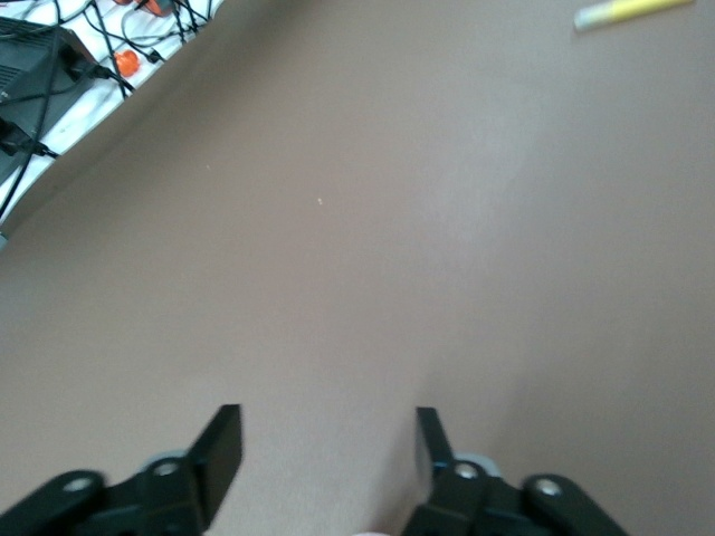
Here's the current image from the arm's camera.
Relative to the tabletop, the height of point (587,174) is 0 centimeters.
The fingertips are 15 centimeters off the tabletop.
